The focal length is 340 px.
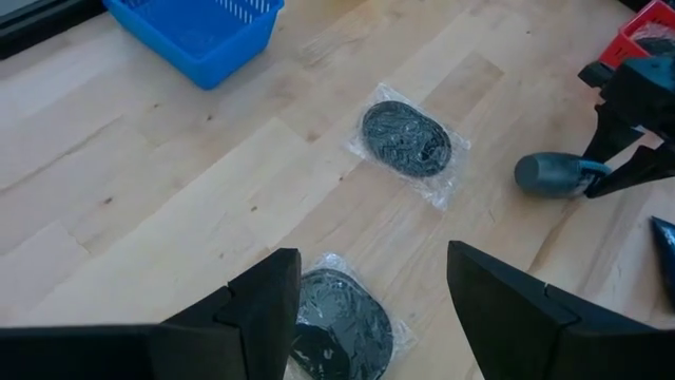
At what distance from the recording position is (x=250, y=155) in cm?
31.8

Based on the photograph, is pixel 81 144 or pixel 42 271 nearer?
pixel 42 271

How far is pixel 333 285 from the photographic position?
28.1 centimetres

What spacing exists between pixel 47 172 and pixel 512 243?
0.418 m

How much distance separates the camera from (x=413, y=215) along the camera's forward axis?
0.323m

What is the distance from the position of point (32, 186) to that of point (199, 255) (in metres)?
0.147

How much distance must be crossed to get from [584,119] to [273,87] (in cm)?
37.3

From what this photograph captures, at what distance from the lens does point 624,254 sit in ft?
1.143

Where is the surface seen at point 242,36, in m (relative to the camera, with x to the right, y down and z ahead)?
(-0.087, -0.140, 0.302)

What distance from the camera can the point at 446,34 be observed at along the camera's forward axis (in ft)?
1.402

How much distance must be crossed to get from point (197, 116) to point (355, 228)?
0.183 m

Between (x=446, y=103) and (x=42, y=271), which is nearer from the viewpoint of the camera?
(x=42, y=271)

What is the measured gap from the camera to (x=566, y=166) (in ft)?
1.091

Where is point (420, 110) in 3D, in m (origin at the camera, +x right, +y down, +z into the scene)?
(0.088, -0.091, 0.374)

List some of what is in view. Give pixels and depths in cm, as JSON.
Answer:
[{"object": "wrapped disc", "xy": [340, 327], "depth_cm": 26.8}]

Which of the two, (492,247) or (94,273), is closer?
(94,273)

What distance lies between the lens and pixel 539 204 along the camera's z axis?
0.354 meters

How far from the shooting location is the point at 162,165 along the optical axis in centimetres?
30.0
